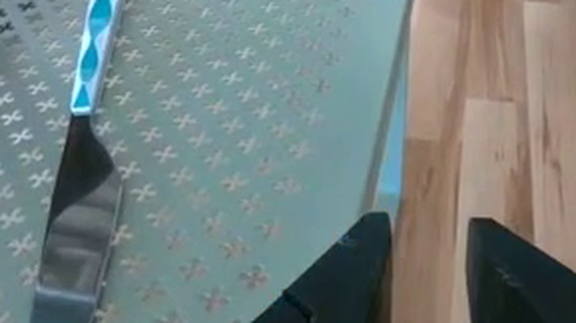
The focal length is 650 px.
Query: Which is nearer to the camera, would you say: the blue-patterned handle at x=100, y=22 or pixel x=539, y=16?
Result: the blue-patterned handle at x=100, y=22
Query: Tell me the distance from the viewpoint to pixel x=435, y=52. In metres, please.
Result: 0.493 m
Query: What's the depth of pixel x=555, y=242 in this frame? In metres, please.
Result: 0.354 m
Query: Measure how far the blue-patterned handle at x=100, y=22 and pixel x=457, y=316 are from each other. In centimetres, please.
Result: 21.9 cm
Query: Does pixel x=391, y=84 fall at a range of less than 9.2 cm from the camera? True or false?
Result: false
